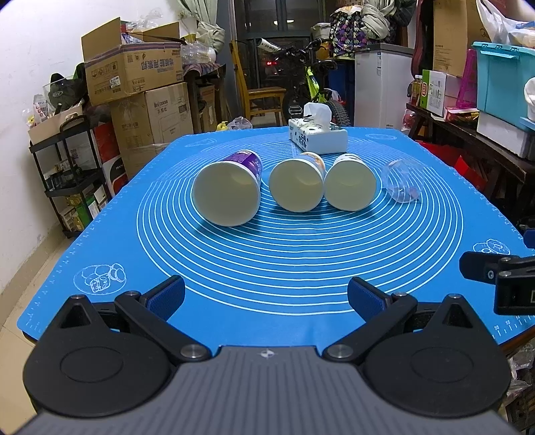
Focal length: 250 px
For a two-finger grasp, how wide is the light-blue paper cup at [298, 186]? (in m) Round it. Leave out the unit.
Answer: 0.07
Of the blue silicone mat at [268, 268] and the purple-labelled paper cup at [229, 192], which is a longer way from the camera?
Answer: purple-labelled paper cup
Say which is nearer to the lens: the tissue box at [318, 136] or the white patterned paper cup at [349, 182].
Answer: white patterned paper cup
